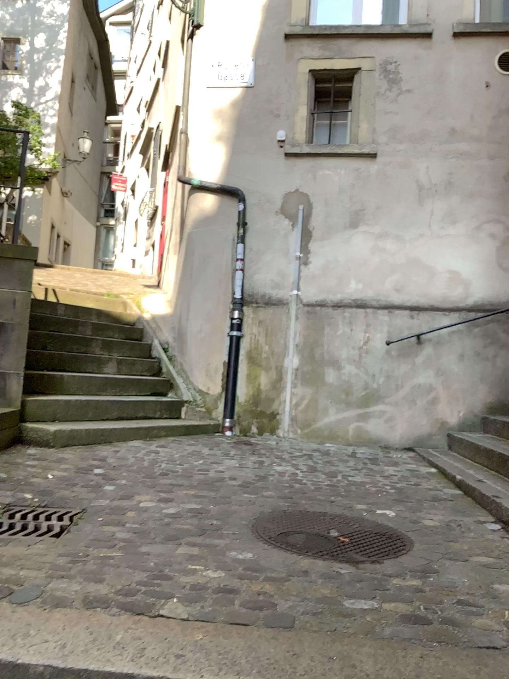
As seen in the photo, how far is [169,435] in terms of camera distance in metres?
4.84

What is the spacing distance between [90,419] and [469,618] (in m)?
3.30

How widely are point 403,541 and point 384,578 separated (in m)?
0.45

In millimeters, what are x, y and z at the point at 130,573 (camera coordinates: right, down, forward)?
(-427, 800, 1922)

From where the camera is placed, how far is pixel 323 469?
12.6ft

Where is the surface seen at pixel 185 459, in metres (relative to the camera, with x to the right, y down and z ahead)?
(-0.49, 0.86, 3.99)

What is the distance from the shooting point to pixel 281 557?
2.16 meters

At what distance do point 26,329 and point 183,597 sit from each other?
3098 mm

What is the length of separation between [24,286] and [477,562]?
3.48 metres

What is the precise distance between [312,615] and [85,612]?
67cm

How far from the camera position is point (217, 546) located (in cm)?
223

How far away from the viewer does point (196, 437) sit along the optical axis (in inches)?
192

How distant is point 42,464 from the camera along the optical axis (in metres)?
3.50

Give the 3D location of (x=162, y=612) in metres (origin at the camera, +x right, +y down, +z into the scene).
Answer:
(-0.27, 0.80, 1.65)

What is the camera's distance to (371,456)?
4.42m

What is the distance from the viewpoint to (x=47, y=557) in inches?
79.9

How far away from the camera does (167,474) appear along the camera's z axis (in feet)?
11.3
